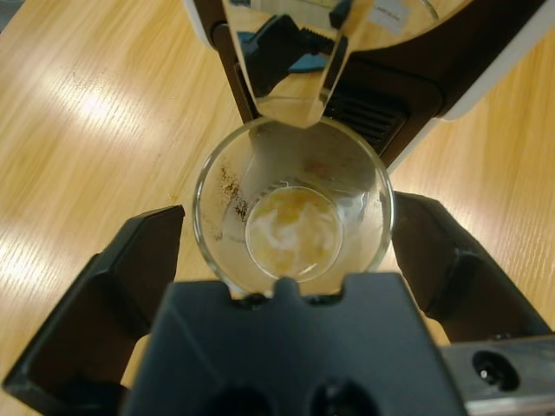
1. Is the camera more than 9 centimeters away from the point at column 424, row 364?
no
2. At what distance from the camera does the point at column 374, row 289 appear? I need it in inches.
2.1 inches, roughly.
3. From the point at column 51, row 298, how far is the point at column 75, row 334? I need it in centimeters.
It's about 18.8 centimeters.
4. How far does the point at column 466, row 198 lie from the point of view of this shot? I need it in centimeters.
The point at column 466, row 198 sits about 20.0 centimeters away.
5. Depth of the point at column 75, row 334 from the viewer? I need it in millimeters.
I'd say 61 millimeters.
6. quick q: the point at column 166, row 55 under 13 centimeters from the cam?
no
